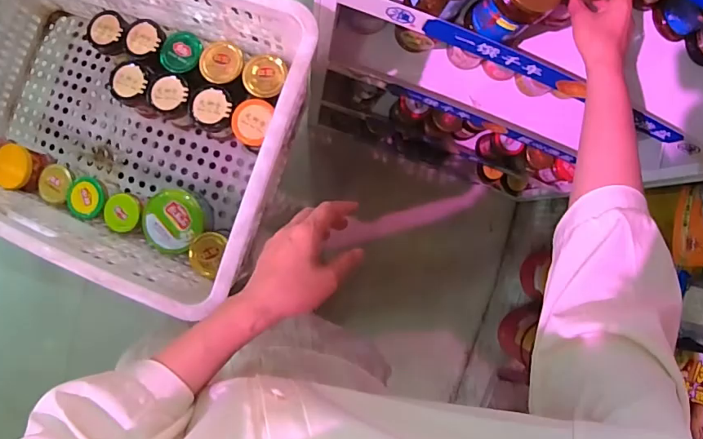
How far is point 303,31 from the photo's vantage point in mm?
517

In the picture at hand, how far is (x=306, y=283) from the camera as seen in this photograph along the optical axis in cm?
40.0

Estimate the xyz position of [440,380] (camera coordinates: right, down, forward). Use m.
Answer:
(0.243, 0.447, 1.324)

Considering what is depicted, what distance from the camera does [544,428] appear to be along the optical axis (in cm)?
25.2

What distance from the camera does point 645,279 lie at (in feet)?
1.136

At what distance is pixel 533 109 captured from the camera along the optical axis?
31.93 inches

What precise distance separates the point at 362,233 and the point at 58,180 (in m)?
0.755

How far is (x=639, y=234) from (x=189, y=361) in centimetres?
35.8

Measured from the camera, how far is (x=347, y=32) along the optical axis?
2.572ft

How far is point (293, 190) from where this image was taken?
1302 mm

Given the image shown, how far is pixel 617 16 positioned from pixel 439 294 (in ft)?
3.209

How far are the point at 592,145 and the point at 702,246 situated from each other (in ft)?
1.484

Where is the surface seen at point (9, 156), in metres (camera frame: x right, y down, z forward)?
(-0.540, -0.085, 0.657)

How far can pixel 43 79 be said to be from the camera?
76.4 centimetres

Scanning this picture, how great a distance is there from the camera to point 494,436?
0.257m

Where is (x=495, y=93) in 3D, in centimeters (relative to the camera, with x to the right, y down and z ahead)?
(24.5, -21.0, 81.1)

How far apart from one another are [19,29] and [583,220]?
2.968 ft
